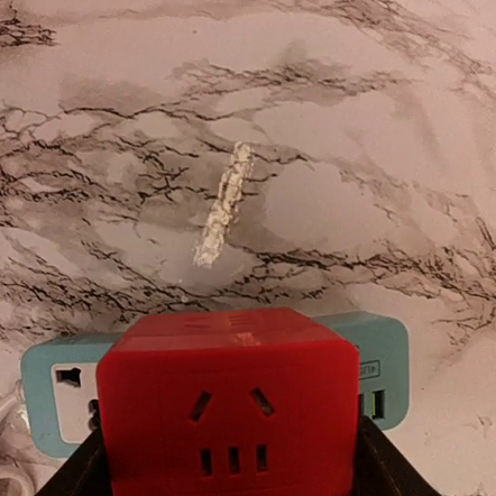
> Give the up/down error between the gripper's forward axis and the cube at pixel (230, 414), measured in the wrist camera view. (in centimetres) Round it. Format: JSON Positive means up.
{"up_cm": 2}
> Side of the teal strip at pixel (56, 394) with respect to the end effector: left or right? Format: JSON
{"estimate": "left"}
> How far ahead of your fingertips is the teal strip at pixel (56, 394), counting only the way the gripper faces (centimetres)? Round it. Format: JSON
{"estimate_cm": 4}
